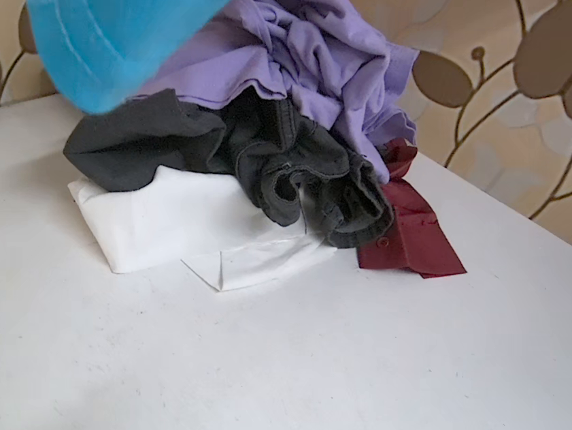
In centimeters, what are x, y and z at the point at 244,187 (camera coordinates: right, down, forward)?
(-4.3, -2.3, 44.2)

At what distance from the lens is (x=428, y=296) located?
51.4 cm

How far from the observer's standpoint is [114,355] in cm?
32.4

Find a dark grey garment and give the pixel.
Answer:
(277,165)

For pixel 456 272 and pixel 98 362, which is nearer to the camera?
pixel 98 362

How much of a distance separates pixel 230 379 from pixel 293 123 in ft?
0.725

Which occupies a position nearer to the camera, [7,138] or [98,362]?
[98,362]

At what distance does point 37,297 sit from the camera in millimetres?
335

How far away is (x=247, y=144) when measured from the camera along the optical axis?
438 millimetres

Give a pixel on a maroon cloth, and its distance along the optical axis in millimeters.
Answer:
(410, 237), 548 millimeters

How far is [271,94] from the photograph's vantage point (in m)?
0.420

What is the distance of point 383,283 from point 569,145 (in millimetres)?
382

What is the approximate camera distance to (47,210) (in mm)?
410

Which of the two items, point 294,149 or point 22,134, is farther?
point 22,134

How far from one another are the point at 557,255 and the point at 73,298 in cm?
59.3

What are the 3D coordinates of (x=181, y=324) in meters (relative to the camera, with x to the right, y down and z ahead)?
(-0.089, 0.086, 0.371)

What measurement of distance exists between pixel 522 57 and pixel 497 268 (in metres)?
0.299

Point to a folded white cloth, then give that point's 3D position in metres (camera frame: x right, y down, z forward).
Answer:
(163,223), at (-0.112, 0.007, 0.400)

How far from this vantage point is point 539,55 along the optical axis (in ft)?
2.363

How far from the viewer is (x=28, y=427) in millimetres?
262
